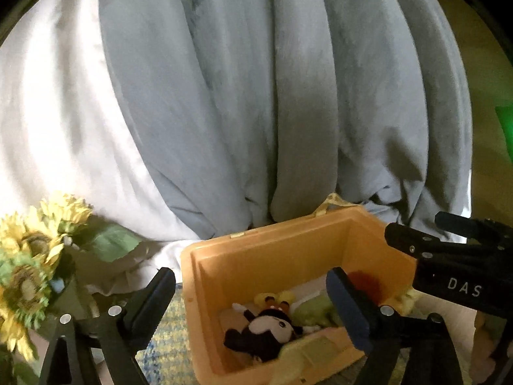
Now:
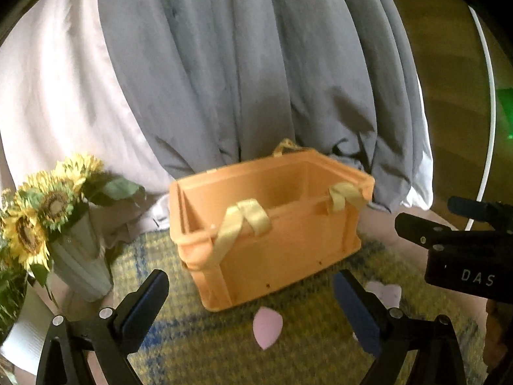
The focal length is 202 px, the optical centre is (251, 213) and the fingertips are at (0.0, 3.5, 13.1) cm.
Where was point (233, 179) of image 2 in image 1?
[265, 246]
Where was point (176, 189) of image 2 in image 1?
[190, 260]
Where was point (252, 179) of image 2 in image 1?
[288, 244]
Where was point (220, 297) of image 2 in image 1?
out of view
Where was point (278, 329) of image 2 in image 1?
out of view
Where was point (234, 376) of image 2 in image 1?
out of view
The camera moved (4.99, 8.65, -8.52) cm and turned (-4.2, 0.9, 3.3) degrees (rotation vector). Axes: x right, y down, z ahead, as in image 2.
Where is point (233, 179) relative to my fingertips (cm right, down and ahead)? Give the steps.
In image 1: (265, 246)
Lens distortion: small
With the camera's turn undone = (265, 246) rotated by (4.2, -0.9, -3.3) degrees = (263, 230)
Parallax in y = 230 − 179 = 51 px
Pixels from centre = 230 − 213 = 17 px
Depth = (focal length × move down − pixels from centre × move ahead) / parallax = (202 × 8.65 − 17 × (-8.52)) / 51 = (1747.3 − (-144.84)) / 51 = 1892.14 / 51 = 37.1 cm
Right of the camera = (x − centre x) × depth / focal length = (233 − 251) × 37.1 / 202 = -3.3 cm
Down from the camera = (y − centre y) × depth / focal length = (179 − 213) × 37.1 / 202 = -6.2 cm
From the fingertips = (right, down, depth) − fingertips = (-3.3, -6.2, 37.1) − (0.0, 3.5, 13.1) = (-3.3, -9.7, 24.0) cm
If I closed now, would that point be between the fingertips? no
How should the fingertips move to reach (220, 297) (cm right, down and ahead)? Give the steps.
In image 1: out of view, so can't triangulate
Estimated depth ≈ 26.2 cm
Right of the camera ≈ -4.2 cm
Down from the camera ≈ 11.7 cm
From the fingertips = (right, down, depth) − fingertips = (-4.2, 11.7, 26.2) − (0.0, 3.5, 13.1) = (-4.2, 8.2, 13.1) cm
If I closed now, would that point be between the fingertips? no
